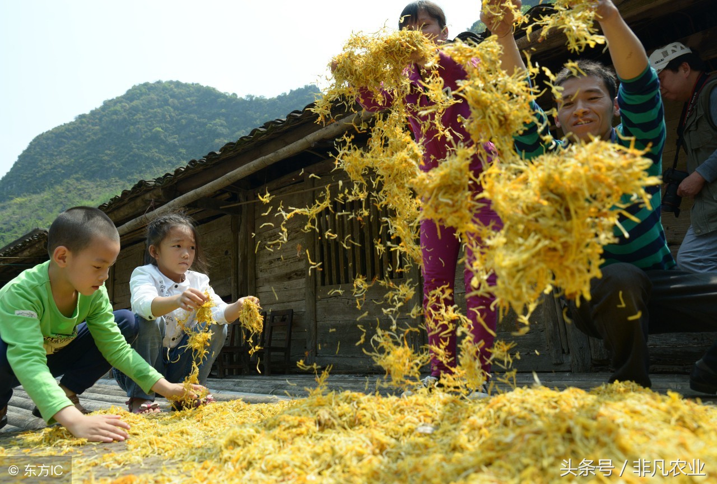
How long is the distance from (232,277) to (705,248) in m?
6.79

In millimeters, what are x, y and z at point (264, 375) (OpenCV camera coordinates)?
(-1380, 1953, 7020)

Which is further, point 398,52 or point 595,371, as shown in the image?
point 595,371

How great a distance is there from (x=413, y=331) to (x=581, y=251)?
4.48m

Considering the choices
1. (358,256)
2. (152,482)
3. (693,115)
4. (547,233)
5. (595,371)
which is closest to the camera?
(547,233)

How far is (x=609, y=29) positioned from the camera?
194cm

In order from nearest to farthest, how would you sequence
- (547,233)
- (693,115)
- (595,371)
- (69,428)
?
(547,233) → (69,428) → (693,115) → (595,371)

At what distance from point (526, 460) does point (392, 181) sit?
1450 mm

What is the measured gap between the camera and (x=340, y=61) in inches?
107

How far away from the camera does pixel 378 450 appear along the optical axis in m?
1.50

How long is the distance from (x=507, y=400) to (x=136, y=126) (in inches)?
2144

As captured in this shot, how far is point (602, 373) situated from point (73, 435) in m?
3.80

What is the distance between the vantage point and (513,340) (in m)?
4.98

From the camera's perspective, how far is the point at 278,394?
12.4 ft

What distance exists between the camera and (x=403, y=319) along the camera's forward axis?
6.05m

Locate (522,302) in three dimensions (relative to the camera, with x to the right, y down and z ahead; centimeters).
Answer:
(40, 15, 118)

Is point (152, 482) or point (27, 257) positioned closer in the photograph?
point (152, 482)

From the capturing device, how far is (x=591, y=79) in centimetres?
247

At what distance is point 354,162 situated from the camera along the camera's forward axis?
253 cm

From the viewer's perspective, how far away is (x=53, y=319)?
2.57 meters

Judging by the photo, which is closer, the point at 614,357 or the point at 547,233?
the point at 547,233

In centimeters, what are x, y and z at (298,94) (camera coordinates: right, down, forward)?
(-684, -1676, 5450)

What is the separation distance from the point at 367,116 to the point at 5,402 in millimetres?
3370
